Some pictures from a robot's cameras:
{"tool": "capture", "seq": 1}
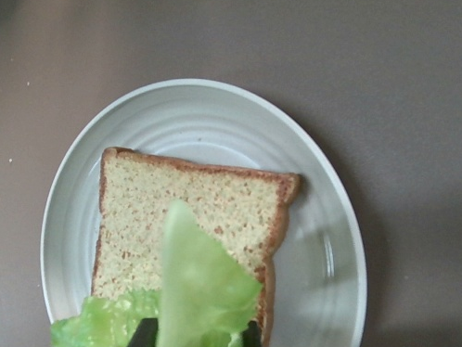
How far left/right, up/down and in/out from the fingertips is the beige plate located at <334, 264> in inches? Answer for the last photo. right 2.5 / up 1.3 / forward 0.3
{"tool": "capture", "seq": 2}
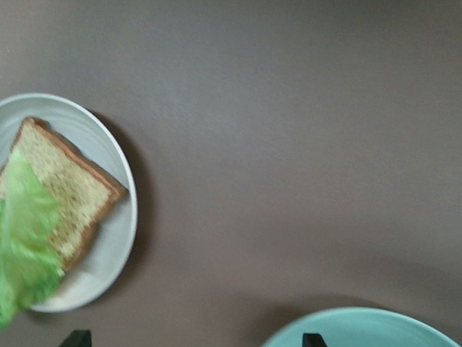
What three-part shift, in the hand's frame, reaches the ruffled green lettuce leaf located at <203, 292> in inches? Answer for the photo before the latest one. right 0.1 / up 1.2 / back 0.9
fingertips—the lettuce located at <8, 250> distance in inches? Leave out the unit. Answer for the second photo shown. 9.4
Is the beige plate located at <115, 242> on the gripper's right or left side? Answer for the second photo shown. left
